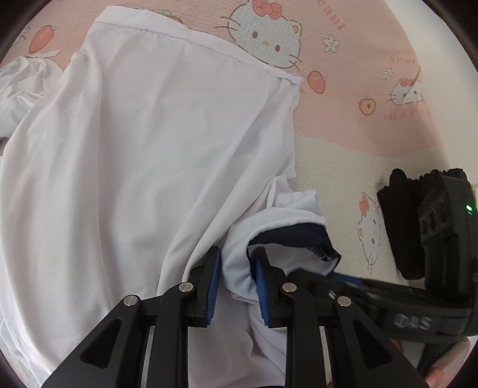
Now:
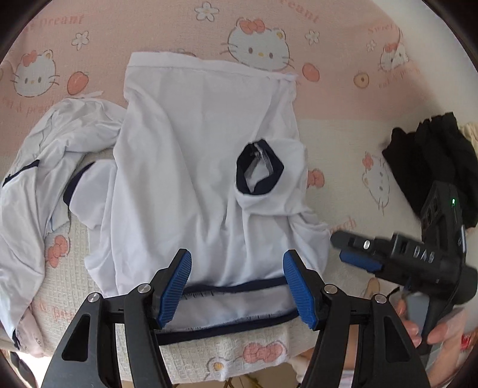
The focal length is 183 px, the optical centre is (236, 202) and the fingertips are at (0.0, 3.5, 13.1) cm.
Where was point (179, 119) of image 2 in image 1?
[121, 101]
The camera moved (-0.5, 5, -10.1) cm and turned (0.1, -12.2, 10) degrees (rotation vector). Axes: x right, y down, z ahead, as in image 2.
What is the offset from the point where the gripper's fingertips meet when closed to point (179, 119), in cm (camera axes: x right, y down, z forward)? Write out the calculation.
Same point in image 1: (121, 101)
Lens distortion: too large to triangulate
Depth by eye ≈ 24.8 cm
Right of the camera ≈ -8.8 cm
Down from the camera ≈ -12.7 cm
From the fingertips = (right, down, depth) − fingertips = (-8.8, -12.7, 24.8) − (0.0, 3.5, 13.1) = (-8.8, -16.2, 11.7) cm
Between the fingers? no
